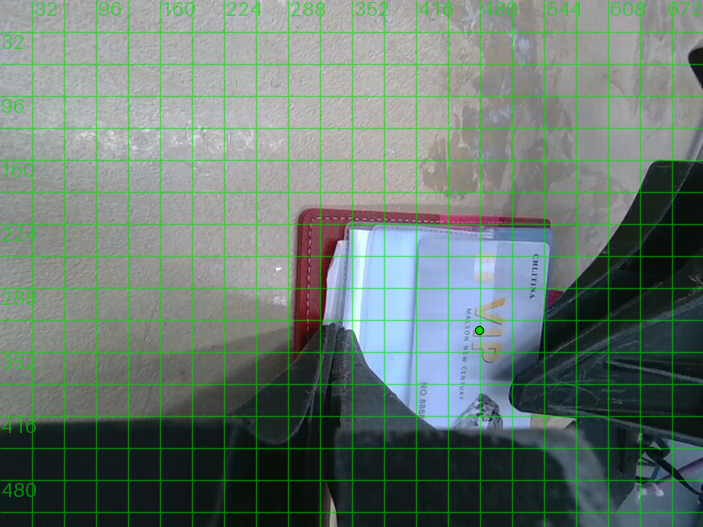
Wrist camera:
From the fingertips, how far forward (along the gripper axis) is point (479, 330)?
10 millimeters.

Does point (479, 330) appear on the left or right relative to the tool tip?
Right.

